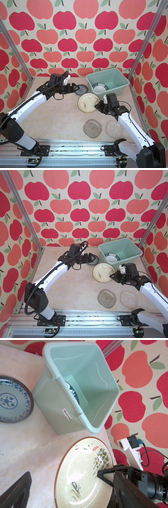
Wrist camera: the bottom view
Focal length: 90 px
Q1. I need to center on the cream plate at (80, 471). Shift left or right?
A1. Right, that's it.

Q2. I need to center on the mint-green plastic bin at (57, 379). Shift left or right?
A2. Left, that's it.

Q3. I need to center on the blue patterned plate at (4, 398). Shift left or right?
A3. Left, that's it.

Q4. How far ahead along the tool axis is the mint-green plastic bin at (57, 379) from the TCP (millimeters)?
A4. About 191 mm, forward only.

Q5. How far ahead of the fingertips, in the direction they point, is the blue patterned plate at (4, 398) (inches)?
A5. Approx. 9.6 in.

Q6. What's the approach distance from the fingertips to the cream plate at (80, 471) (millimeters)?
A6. That'd be 93 mm.

